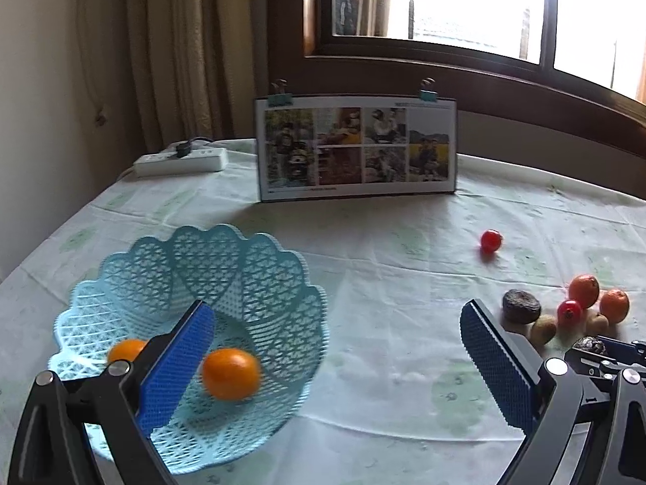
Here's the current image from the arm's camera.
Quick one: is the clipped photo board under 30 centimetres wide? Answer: yes
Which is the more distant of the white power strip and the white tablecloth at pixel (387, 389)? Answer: the white power strip
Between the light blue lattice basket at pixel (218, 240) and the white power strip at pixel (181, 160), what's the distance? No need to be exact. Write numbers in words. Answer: thirty-one centimetres
